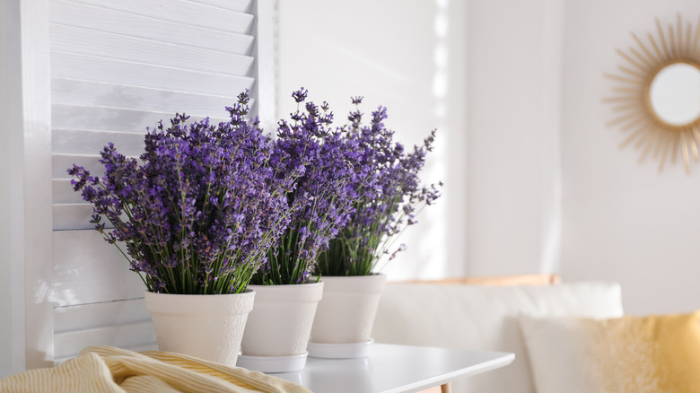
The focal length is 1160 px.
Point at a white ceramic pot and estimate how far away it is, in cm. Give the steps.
Position in the image: (200, 324)
Endpoints: (152, 318), (244, 327)
Span in pixels = sqrt((244 - 152)^2 + (327 - 318)^2) = 92 px
Physical span ≈ 11.2 cm
Distance = focal length * physical span / span in pixels = 1160 * 11.2 / 92 = 141.2 cm
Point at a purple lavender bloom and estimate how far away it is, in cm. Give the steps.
Position in the image: (194, 203)
Endpoints: (91, 221), (293, 185)
Span in pixels = sqrt((293 - 91)^2 + (221 - 185)^2) = 205 px
Physical span ≈ 24.7 cm
Distance = focal length * physical span / span in pixels = 1160 * 24.7 / 205 = 139.8 cm
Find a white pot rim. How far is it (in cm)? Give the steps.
Position in the image: (199, 302)
Endpoints: (145, 303), (252, 302)
Span in pixels = sqrt((252 - 145)^2 + (303 - 302)^2) = 107 px
Physical span ≈ 12.8 cm
Distance = focal length * physical span / span in pixels = 1160 * 12.8 / 107 = 138.8 cm
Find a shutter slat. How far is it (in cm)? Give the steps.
Position in the image: (146, 51)
Endpoints: (51, 37), (250, 67)
Span in pixels = sqrt((250 - 51)^2 + (67 - 37)^2) = 201 px
Physical span ≈ 26.9 cm
Distance = focal length * physical span / span in pixels = 1160 * 26.9 / 201 = 155.2 cm
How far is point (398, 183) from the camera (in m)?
1.685
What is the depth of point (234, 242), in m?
1.392
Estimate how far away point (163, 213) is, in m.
1.357
